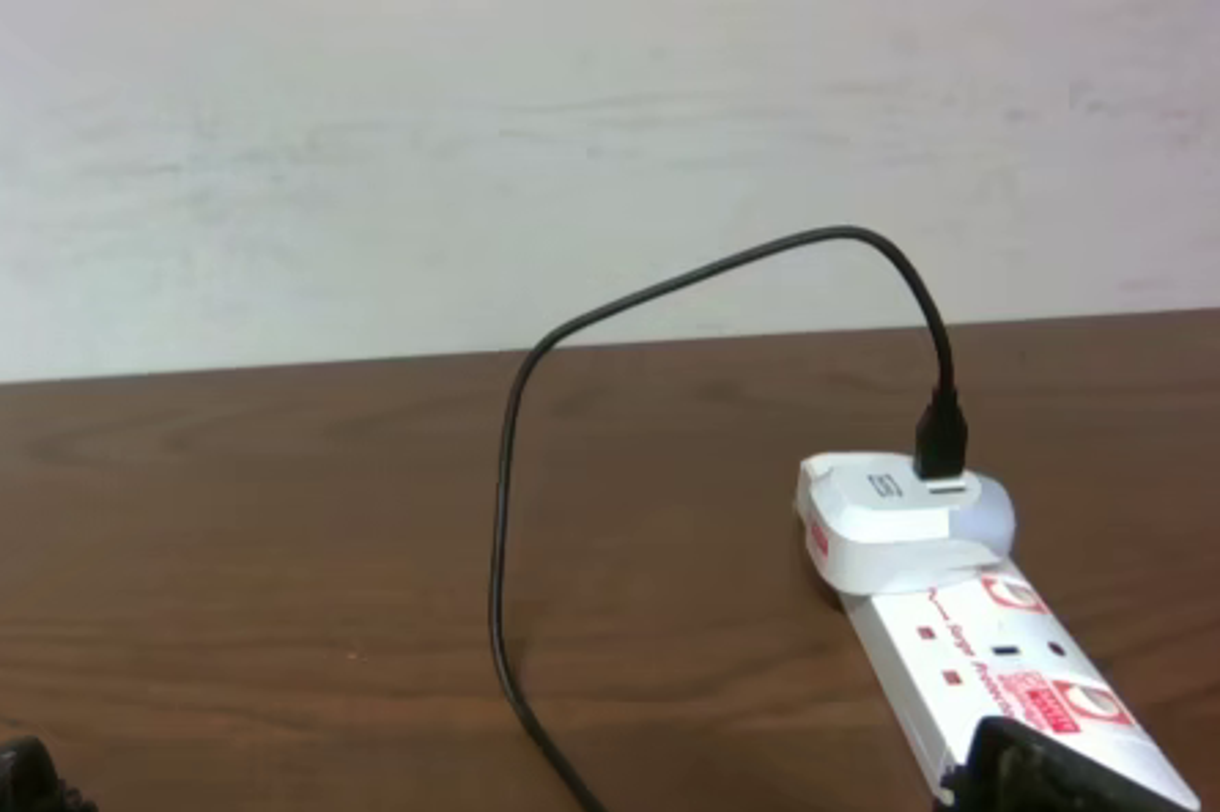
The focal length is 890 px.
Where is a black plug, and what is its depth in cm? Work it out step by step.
Position in the image: (941, 437)
Edges: (940, 390), (940, 478)
Size in pixels = 478 - 390 = 88 px
Real size ≈ 3.2 cm
Depth = focal length * real size / size in pixels = 890 * 3.2 / 88 = 32.4 cm
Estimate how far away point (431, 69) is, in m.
0.523
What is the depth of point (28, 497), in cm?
49.8
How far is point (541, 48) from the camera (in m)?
0.514
